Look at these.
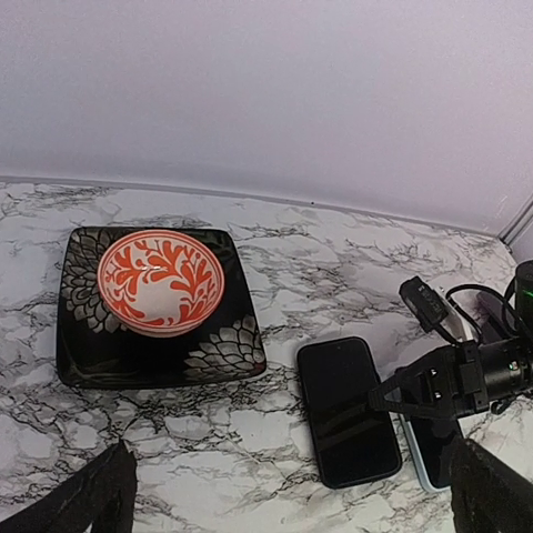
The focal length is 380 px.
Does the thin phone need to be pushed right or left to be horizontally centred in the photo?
left

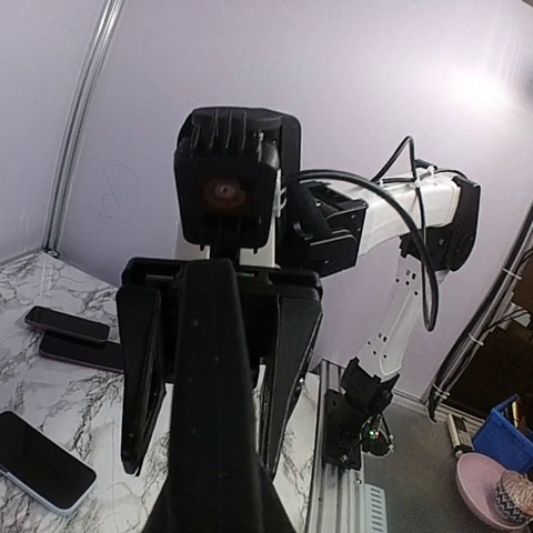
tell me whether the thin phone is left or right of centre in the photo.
left

